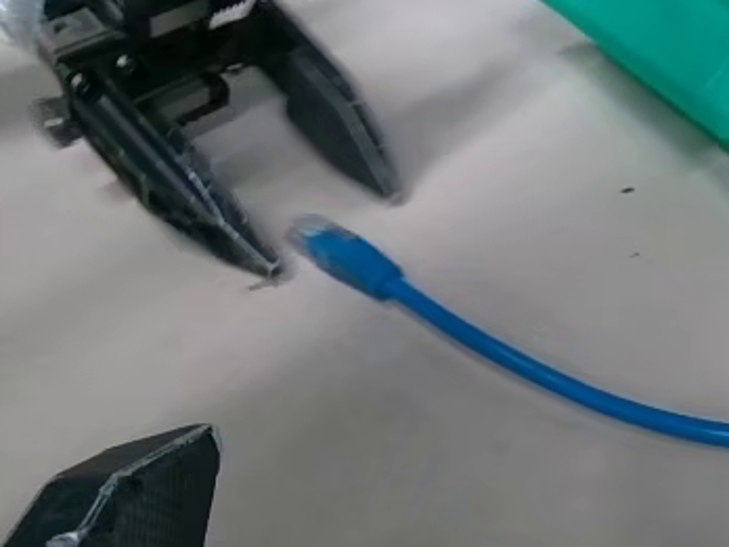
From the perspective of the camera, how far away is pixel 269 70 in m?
0.272

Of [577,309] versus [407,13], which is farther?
[407,13]

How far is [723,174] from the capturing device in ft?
0.766

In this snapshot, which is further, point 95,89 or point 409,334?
point 95,89

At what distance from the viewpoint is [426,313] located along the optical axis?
0.659 ft

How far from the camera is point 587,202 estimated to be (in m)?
0.232

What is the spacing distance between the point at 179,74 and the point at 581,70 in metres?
0.138

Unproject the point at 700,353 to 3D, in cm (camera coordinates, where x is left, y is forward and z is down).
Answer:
(-7.5, 17.8, 1.8)

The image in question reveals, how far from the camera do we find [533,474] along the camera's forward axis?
0.159m

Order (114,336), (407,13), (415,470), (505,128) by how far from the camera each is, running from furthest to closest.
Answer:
1. (407,13)
2. (505,128)
3. (114,336)
4. (415,470)

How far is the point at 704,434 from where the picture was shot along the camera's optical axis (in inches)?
6.17

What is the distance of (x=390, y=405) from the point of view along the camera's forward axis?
0.590 ft

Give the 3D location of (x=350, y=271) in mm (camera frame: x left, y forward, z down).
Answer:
(3, 214, 0)

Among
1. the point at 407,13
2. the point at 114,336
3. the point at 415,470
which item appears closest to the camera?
the point at 415,470

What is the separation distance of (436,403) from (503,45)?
0.608ft

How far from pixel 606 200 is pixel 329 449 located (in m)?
0.112

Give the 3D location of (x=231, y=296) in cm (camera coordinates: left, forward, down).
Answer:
(3.4, 21.6, 0.6)

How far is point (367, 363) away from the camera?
0.191 m

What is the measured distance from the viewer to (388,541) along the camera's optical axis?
0.492 ft

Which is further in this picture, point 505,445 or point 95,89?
point 95,89

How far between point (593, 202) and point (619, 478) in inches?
3.90

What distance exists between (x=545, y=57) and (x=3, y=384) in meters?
0.214

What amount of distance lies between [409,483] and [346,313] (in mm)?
56
